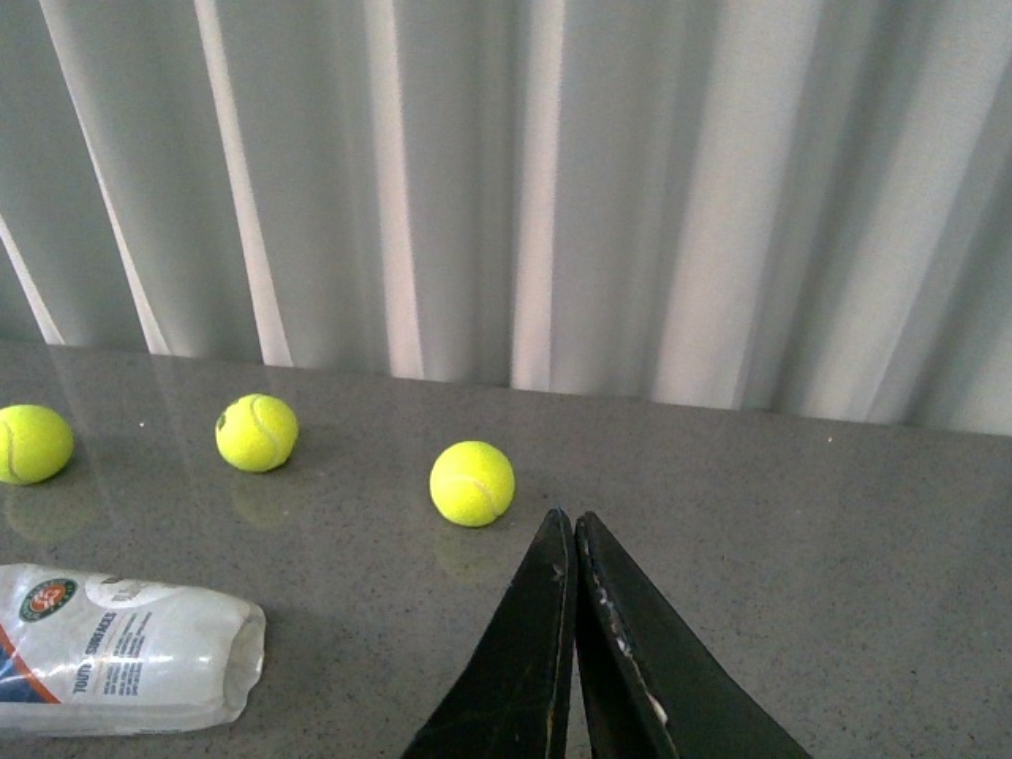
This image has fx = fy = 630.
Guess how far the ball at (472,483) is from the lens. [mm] That's 483 mm.
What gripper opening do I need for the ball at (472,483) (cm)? That'd be about 6.6 cm.
